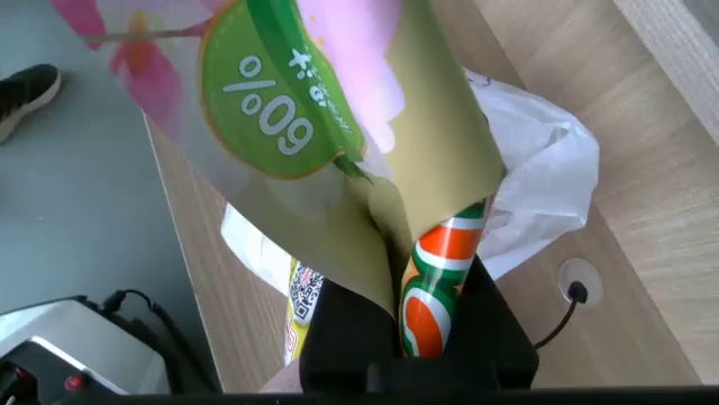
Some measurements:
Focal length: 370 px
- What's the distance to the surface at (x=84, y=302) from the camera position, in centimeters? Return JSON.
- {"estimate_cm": 84.7}
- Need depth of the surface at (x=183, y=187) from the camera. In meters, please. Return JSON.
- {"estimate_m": 0.395}
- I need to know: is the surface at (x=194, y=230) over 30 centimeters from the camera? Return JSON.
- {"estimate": true}
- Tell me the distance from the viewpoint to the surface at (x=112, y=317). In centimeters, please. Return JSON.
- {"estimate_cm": 86.3}
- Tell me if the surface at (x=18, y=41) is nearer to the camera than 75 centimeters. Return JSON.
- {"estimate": false}
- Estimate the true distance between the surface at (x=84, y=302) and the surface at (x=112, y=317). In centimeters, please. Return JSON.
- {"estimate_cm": 7.1}
